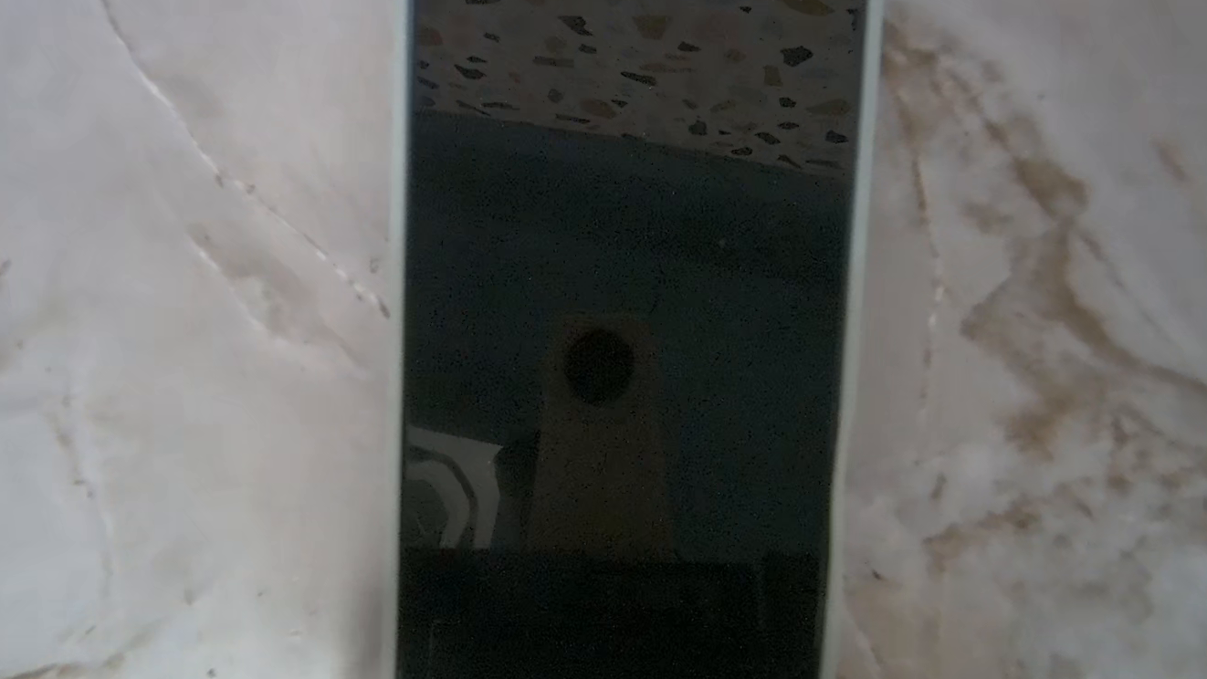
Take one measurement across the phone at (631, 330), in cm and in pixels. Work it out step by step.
Physical size ≈ 7.4 cm
Edges: (395, 315), (854, 346)
Size in the image = √((854 − 395)² + (346 − 315)²) = 460 px
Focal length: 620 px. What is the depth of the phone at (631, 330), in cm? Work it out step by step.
Distance from the camera = focal length × physical size ÷ size in the image = 620 × 7.4 ÷ 460 = 10.0 cm
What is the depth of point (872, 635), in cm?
11.0
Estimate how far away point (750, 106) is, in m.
0.10
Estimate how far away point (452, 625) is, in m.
0.10
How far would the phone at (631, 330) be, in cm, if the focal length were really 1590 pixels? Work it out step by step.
Distance from the camera = focal length × physical size ÷ size in the image = 1590 × 7.4 ÷ 460 = 25.6 cm
